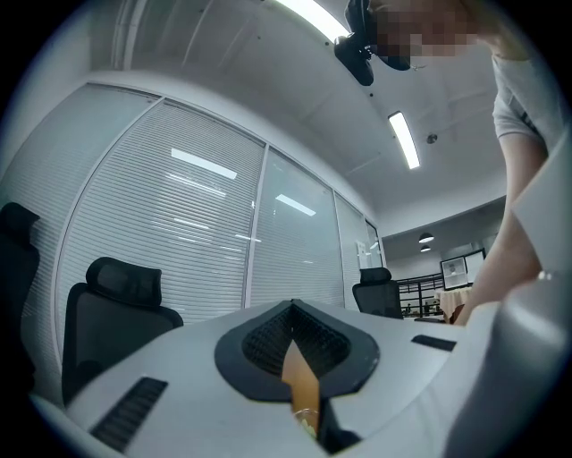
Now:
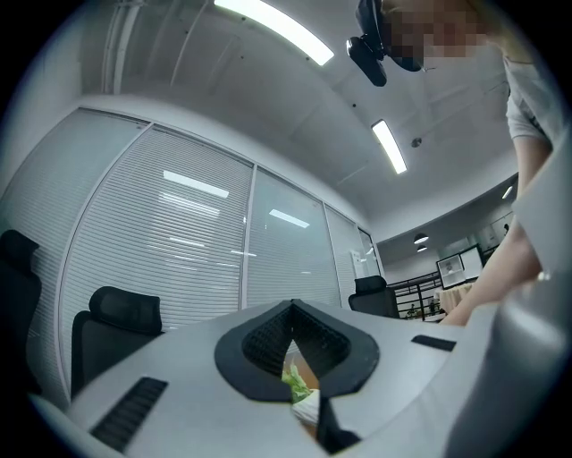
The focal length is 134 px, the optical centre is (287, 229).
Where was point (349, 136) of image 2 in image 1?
[362, 125]
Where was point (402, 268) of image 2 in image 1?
[405, 266]
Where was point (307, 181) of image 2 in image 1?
[317, 168]
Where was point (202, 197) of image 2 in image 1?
[210, 176]
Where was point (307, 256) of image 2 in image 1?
[315, 244]
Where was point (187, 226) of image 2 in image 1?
[192, 207]
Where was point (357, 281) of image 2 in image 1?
[362, 271]
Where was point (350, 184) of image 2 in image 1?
[360, 176]
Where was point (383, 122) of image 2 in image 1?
[401, 115]
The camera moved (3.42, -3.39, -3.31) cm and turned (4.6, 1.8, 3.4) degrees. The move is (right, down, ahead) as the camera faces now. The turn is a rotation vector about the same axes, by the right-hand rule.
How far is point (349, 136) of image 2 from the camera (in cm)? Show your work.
In image 1: (362, 125)
Lens distortion: too large to triangulate
Depth ≈ 200.7 cm
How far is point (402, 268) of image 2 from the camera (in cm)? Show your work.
In image 1: (405, 266)
Lens distortion: too large to triangulate
Depth ≈ 500.8 cm
